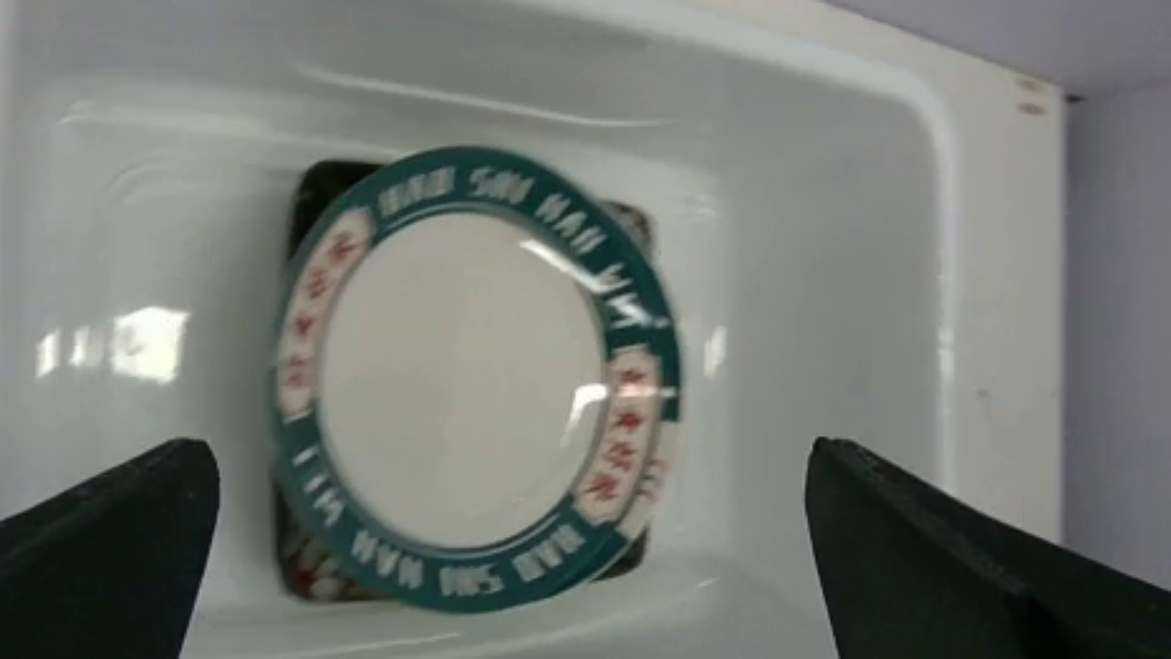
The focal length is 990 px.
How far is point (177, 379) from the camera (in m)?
0.41
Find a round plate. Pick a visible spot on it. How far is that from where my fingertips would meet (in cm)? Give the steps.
Where the fingertips would meet: at (508, 457), depth ≈ 14.9 cm
Round plate: at (475, 379), depth ≈ 43.2 cm
Ahead = object depth − fingertip depth = 43.2 − 14.9 = 28.3 cm
Right of the fingertips ≈ -2.5 cm
Down from the fingertips ≈ -0.3 cm
Straight-line distance = √(ahead² + right² + down²) = √(28.3² + (-2.5)² + (-0.3)²) = 28.4 cm
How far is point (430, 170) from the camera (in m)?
0.41
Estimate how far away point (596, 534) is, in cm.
45.5
